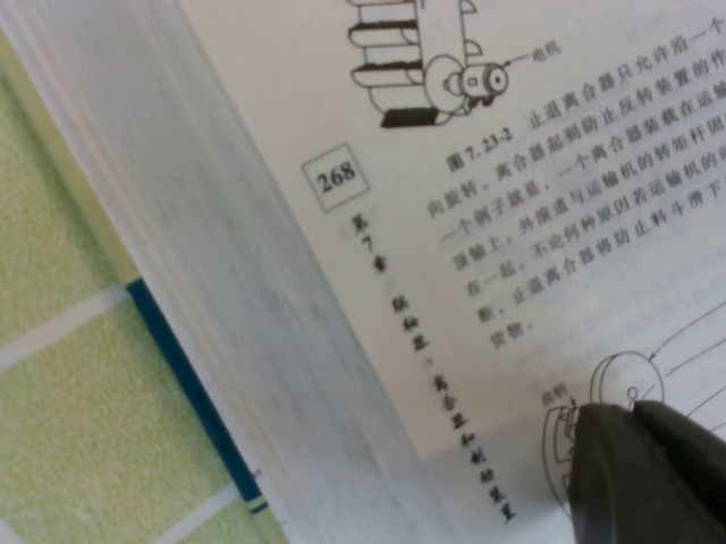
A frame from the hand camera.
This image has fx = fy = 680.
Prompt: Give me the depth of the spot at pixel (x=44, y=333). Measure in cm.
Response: 12 centimetres

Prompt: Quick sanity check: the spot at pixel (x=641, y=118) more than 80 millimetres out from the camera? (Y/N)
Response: Y

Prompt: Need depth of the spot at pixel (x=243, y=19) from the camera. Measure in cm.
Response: 12 centimetres

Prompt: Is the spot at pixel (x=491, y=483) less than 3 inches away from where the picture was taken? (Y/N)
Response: N

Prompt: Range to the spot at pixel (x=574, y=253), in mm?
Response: 128 millimetres

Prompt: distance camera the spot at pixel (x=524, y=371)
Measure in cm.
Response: 13 centimetres

